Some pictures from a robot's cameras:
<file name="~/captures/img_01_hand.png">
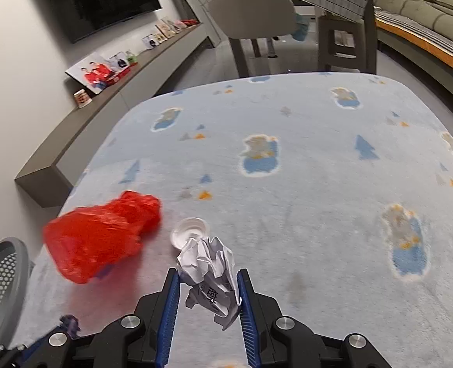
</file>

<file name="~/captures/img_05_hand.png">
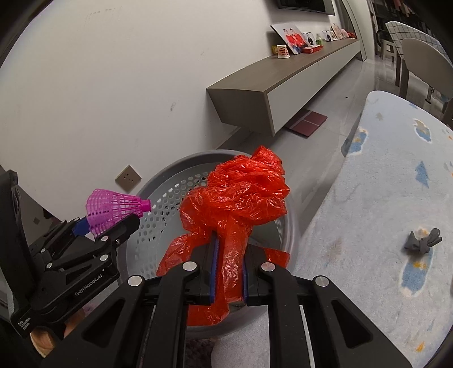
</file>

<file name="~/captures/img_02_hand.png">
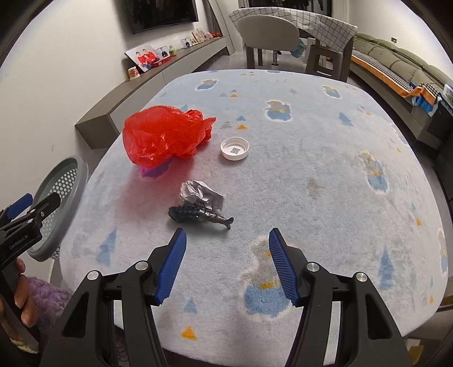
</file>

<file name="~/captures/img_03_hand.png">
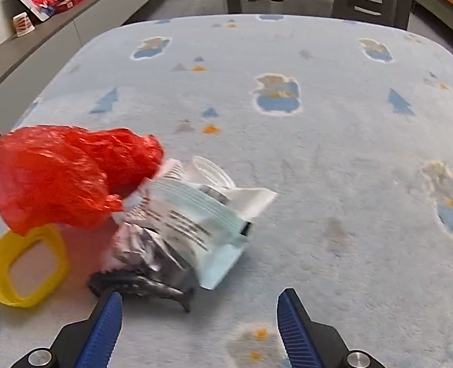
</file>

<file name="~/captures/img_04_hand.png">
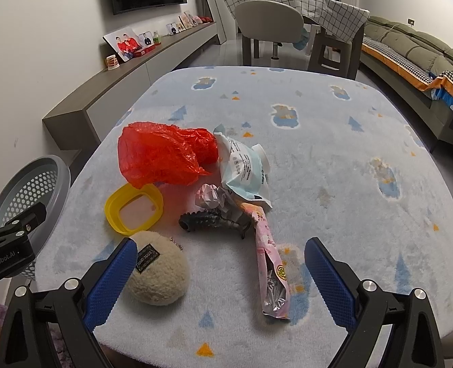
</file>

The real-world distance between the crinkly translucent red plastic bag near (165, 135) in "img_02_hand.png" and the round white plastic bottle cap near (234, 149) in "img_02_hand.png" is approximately 11.1 cm.
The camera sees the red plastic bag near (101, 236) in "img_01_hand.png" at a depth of 17.4 cm.
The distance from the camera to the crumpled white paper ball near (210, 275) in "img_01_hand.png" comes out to 9.7 cm.
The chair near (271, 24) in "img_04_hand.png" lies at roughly 76.8 cm from the camera.
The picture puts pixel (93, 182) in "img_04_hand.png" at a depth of 27.7 cm.
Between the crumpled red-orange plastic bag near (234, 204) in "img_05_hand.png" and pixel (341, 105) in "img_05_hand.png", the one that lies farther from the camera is pixel (341, 105) in "img_05_hand.png".
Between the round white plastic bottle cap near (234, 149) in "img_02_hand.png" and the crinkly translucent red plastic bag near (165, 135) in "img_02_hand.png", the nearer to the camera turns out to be the crinkly translucent red plastic bag.
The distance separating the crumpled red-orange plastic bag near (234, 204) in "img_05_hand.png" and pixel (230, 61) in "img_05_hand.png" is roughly 85.9 cm.
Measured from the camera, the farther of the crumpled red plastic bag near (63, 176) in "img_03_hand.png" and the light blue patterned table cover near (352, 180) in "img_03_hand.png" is the light blue patterned table cover.
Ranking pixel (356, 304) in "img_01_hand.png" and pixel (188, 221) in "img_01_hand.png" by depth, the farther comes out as pixel (188, 221) in "img_01_hand.png".
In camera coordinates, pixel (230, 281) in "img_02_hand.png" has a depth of 15.2 cm.
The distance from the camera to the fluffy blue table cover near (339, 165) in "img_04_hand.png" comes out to 27.4 cm.
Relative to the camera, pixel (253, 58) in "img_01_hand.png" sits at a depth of 203.2 cm.
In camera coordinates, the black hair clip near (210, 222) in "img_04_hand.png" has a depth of 20.6 cm.
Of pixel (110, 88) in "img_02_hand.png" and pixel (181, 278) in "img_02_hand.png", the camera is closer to pixel (181, 278) in "img_02_hand.png".
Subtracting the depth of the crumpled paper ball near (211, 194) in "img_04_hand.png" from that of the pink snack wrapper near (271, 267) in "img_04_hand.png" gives -4.8 cm.
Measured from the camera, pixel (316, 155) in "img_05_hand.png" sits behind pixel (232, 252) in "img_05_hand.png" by 66.6 cm.
